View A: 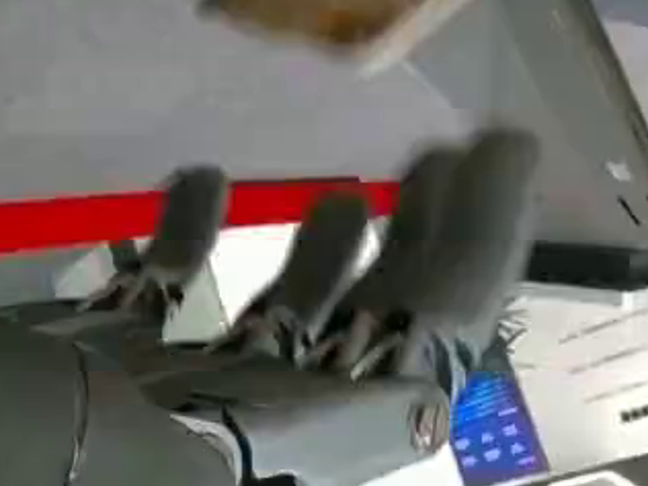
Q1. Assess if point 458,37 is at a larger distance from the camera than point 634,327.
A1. No

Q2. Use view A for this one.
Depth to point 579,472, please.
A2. Approx. 26.5 feet

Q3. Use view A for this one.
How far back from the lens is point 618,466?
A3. Approx. 25.7 feet

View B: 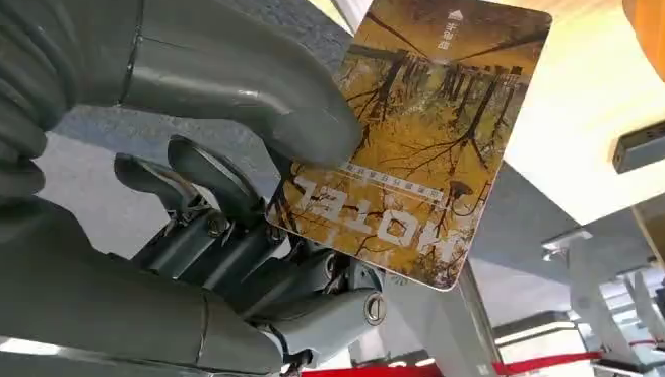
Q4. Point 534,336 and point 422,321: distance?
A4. Approx. 20.9 feet

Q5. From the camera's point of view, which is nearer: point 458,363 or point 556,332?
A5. Point 458,363

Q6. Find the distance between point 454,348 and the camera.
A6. Approx. 4.1 feet

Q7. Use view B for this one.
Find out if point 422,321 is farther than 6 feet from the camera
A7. No

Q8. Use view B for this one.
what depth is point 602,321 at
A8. Approx. 9.6 feet

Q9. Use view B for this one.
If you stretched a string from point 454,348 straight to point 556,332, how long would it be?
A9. Approx. 21.1 feet

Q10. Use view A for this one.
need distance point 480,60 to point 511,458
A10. Approx. 25.7 feet

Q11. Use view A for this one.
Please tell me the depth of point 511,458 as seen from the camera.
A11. Approx. 28.1 feet

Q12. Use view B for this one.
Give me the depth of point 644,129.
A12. Approx. 1.2 feet

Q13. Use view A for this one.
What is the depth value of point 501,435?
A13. Approx. 28.2 feet

